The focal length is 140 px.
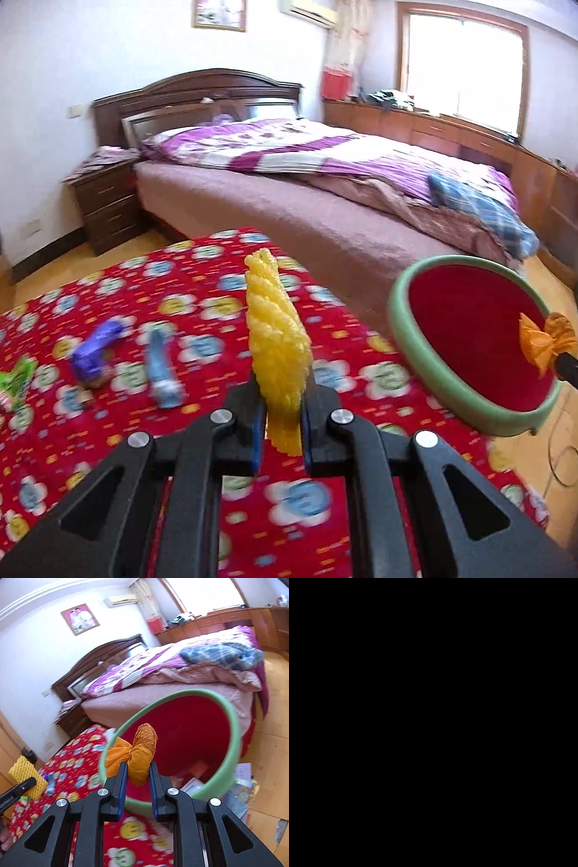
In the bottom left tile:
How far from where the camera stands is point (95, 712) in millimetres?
1430

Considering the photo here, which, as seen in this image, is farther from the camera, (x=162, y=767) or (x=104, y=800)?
(x=162, y=767)

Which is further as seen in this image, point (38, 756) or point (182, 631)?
point (182, 631)

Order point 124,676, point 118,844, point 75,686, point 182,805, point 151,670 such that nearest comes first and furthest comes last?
point 182,805, point 118,844, point 151,670, point 124,676, point 75,686

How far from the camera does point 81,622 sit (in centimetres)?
183.2

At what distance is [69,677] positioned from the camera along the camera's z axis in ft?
6.153

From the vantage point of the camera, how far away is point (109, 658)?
7.331 feet

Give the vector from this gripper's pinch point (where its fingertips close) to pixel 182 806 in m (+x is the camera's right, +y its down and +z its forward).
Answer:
(0.024, 0.001, -0.065)

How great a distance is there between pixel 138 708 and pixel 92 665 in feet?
5.911

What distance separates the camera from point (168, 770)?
383 millimetres

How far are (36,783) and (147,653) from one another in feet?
7.789

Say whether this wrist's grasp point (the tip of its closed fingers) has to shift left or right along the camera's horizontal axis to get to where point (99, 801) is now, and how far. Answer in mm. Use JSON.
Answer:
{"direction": "left", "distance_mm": 21}

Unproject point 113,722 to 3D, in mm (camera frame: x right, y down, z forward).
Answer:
(-283, -4, 1228)

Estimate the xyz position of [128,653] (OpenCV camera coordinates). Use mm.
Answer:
(-300, -1367, 2454)

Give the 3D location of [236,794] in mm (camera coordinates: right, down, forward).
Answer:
(252, 189, 270)

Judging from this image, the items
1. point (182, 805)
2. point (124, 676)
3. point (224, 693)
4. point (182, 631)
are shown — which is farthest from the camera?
point (182, 631)

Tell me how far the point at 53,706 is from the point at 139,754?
7.226 feet

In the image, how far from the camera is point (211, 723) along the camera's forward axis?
255 millimetres

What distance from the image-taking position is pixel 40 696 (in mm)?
1638

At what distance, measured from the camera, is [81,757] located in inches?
13.45

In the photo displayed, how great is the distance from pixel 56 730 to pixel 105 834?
2168 mm

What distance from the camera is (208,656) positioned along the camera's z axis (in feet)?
1.531

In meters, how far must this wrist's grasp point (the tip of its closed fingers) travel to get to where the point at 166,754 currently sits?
0.251

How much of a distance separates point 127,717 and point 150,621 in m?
2.985

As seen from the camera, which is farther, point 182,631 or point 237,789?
point 182,631

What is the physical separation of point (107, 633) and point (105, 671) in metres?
0.878

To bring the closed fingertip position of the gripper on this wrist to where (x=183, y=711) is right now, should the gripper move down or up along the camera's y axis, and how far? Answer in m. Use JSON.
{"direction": "up", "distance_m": 0.068}
